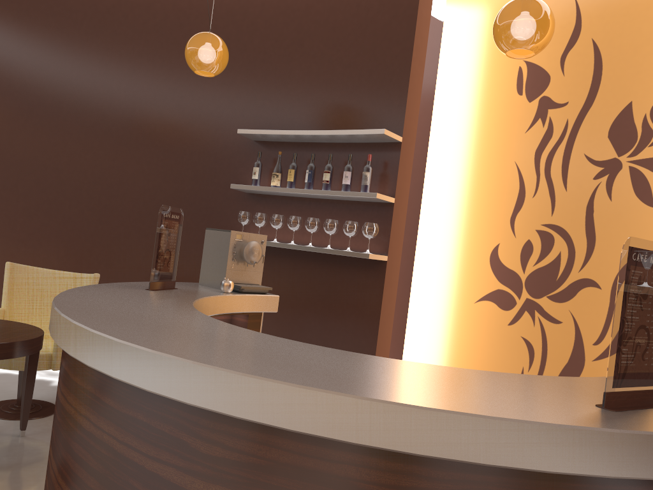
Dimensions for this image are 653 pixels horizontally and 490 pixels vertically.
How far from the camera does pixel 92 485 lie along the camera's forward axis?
155 cm

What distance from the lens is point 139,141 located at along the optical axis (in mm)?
5110

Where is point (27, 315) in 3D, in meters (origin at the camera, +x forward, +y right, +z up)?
(4.30, -2.27, -0.54)

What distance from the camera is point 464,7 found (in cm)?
476

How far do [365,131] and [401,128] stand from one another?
0.30 metres

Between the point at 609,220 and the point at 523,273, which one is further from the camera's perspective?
the point at 523,273

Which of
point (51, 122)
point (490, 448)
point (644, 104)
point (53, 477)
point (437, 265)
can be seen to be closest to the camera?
point (490, 448)

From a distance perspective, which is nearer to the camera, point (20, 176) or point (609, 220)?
point (609, 220)

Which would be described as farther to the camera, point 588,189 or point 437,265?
point 437,265

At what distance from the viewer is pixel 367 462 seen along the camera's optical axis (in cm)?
121

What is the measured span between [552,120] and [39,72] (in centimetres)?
453

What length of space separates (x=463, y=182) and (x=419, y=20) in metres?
1.30

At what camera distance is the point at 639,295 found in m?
1.39

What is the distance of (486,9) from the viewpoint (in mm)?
4607

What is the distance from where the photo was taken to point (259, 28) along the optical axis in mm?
4818

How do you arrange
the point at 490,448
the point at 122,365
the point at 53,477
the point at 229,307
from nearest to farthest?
1. the point at 490,448
2. the point at 122,365
3. the point at 53,477
4. the point at 229,307

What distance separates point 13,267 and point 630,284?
422 cm

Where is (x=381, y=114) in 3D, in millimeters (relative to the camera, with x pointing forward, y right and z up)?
(4218, 411, 973)

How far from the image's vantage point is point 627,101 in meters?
3.74

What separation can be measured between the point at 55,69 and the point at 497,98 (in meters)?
3.98

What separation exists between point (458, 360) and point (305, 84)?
2.54 meters

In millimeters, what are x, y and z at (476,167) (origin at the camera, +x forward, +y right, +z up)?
(4530, 1198, 621)

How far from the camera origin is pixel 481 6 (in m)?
4.65
